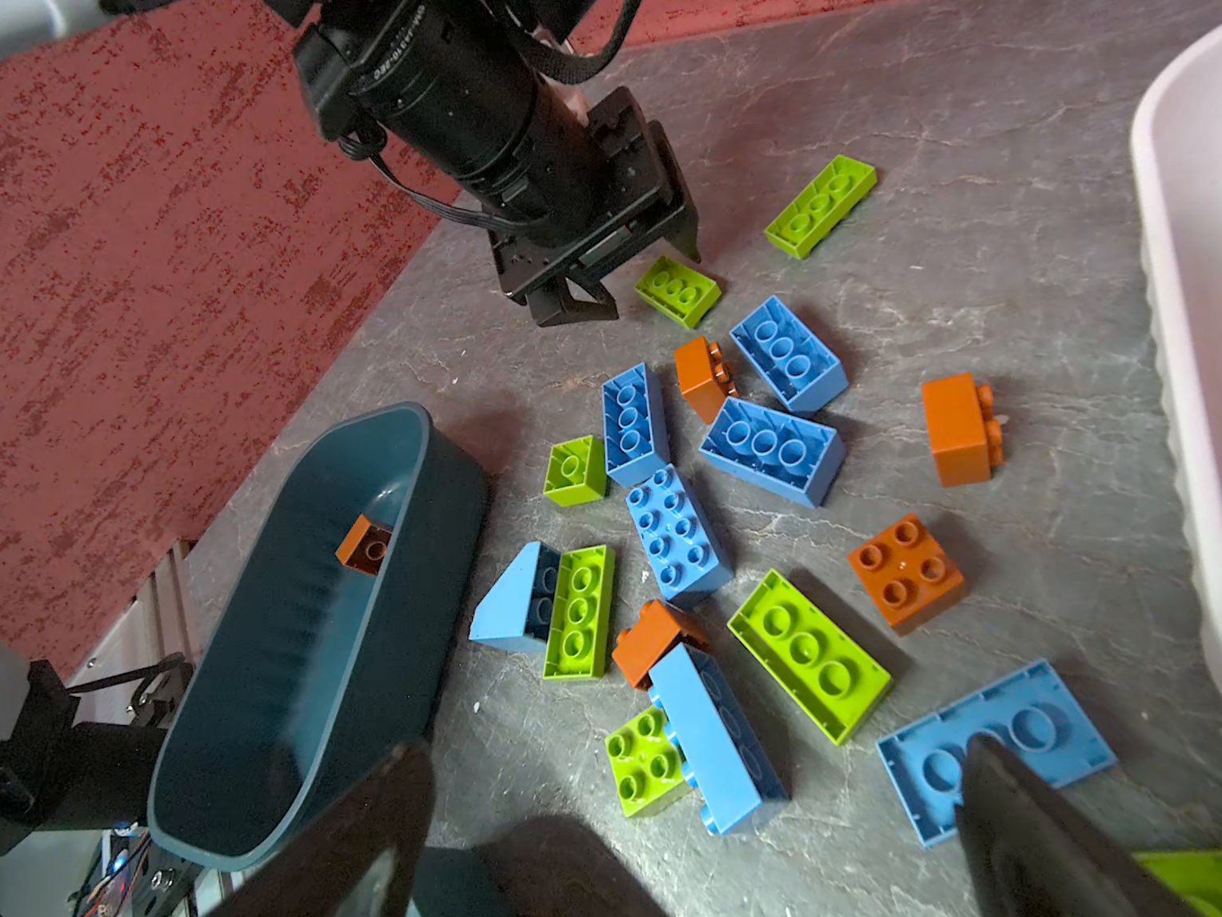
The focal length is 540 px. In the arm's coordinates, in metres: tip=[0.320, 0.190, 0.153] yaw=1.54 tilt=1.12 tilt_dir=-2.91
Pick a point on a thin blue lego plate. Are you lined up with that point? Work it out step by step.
Thin blue lego plate: at (1042, 724)
Where the gripper would land, going straight down: (862, 811)
Offset right in the image ≈ 0.064 m
Offset up in the image ≈ 0.021 m
Image right, in the arm's axes = (cos(yaw), sin(yaw)) = (cos(1.54), sin(1.54)) = (0.031, 1.000)
Image up, in the arm's axes = (-sin(yaw), cos(yaw)) = (-1.000, 0.031)
Move = offset right × image right + offset up × image up = 0.064 × (0.031, 1.000) + 0.021 × (-1.000, 0.031) = (-0.019, 0.065) m
New position = tip + move = (0.320, 0.190) + (-0.019, 0.065) = (0.301, 0.255) m
Distance to move = √((-0.019)² + 0.065²) = 0.068 m
Lined up (within 0.02 m)? 0.068 ≥ 0.02, so no
